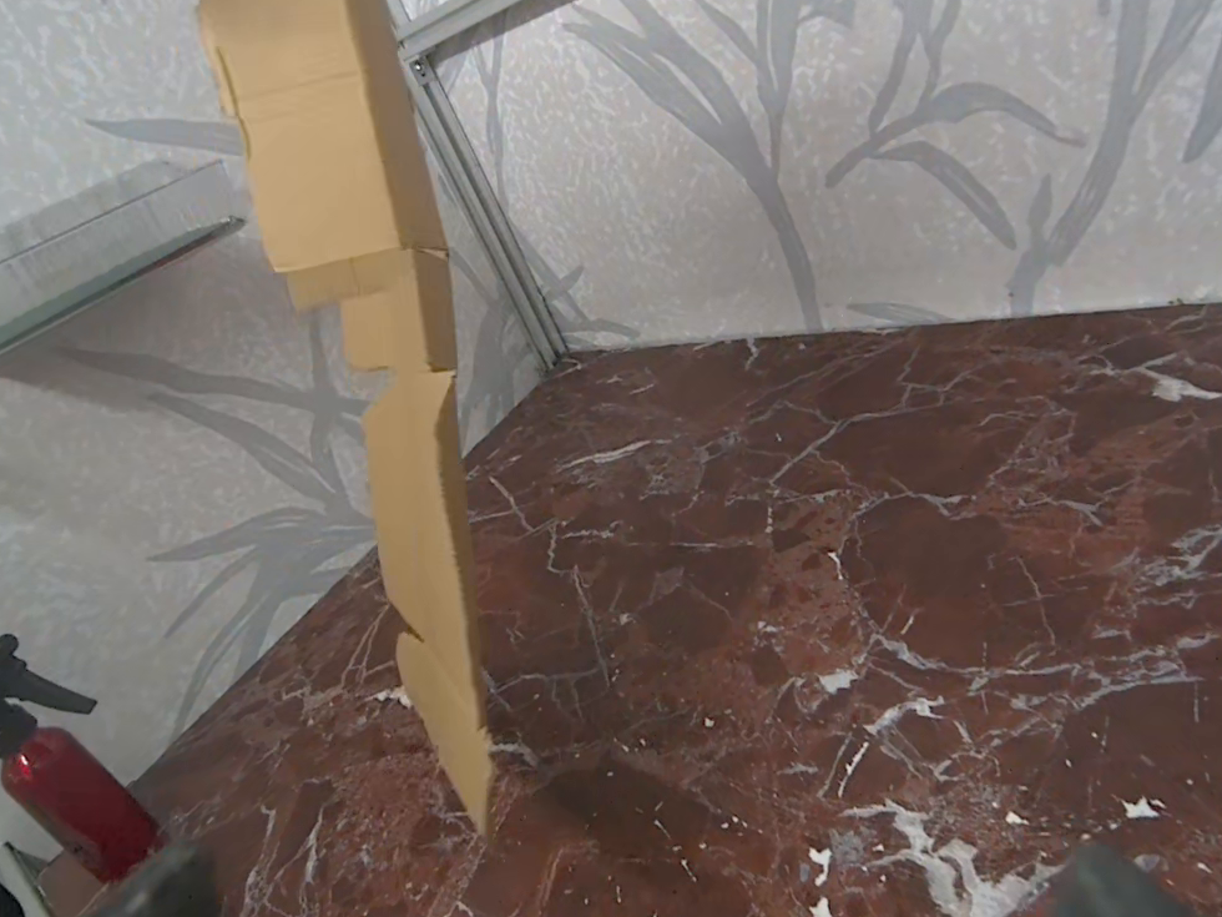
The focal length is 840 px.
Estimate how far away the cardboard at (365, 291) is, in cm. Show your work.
Real size ≈ 5.9 cm
Opposite edges: (302, 308), (449, 271)
Size in pixels = √((449 − 302)² + (308 − 271)²) = 152 px
Depth = focal length × real size ÷ size in pixels = 840 × 5.9 ÷ 152 = 32.6 cm
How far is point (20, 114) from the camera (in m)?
0.729
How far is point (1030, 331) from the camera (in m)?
0.677
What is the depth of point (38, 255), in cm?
72.4
